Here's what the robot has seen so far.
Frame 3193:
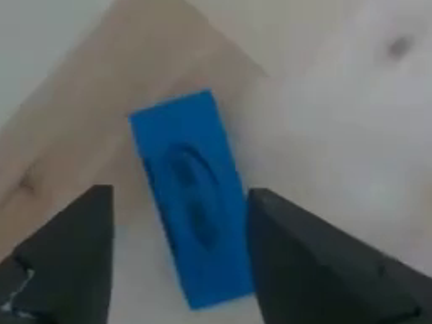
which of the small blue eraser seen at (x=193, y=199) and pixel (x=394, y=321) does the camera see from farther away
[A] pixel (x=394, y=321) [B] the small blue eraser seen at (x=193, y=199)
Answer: B
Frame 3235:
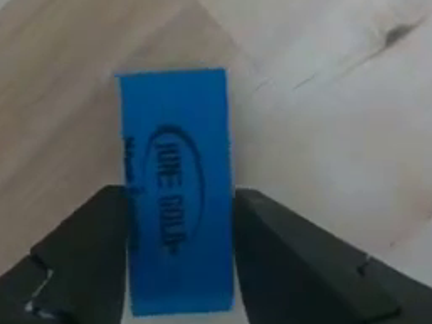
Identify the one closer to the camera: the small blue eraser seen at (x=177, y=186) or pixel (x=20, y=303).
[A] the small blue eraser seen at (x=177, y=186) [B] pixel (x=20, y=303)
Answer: B
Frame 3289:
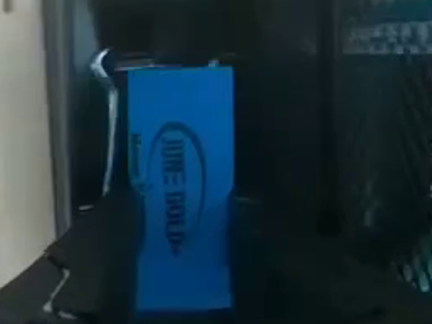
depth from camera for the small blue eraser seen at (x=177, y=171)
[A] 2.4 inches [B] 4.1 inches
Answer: B
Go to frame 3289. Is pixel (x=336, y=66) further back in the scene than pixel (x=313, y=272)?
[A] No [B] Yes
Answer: B
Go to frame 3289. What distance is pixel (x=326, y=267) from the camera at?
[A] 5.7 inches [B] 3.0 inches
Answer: B
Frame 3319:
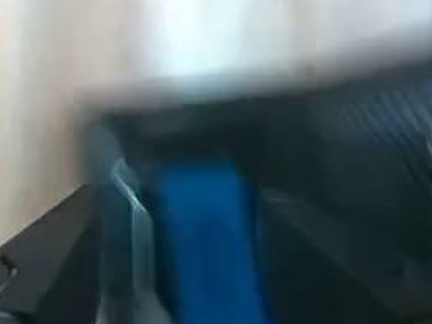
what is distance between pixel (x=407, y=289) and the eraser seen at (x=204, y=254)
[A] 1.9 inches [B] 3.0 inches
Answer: B
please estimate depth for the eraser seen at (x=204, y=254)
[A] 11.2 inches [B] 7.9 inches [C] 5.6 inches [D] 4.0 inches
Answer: C
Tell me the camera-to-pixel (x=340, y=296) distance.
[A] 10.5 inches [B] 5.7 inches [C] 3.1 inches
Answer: C
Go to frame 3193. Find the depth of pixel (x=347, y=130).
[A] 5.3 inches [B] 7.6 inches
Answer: A
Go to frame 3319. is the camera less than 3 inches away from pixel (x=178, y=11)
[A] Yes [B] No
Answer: B
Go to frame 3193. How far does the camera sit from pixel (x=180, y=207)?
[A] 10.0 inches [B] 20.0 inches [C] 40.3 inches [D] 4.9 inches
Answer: D
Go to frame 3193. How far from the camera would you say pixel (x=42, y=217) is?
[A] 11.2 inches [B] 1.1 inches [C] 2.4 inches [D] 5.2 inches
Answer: D
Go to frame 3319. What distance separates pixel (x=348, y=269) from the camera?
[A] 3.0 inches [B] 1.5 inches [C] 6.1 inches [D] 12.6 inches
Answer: A
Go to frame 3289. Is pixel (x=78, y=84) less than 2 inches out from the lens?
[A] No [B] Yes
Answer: A
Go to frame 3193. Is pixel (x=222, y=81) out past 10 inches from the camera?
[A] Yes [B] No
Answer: B
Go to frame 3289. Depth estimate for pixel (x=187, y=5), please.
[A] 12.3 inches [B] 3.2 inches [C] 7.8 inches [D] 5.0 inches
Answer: D
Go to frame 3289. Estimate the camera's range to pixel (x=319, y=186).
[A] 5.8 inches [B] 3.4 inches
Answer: A
